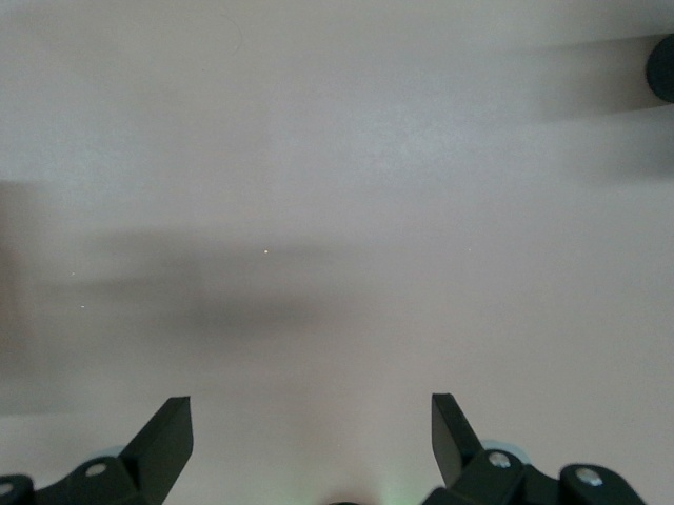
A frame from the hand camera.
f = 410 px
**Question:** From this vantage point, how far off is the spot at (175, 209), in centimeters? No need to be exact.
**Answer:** 62 cm

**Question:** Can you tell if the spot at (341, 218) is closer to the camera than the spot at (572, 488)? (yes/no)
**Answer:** no

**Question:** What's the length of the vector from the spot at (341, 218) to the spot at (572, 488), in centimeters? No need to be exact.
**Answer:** 54 cm

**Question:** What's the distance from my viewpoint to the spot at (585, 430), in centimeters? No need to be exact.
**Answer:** 66 cm

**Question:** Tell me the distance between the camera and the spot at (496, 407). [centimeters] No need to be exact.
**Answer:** 66 cm

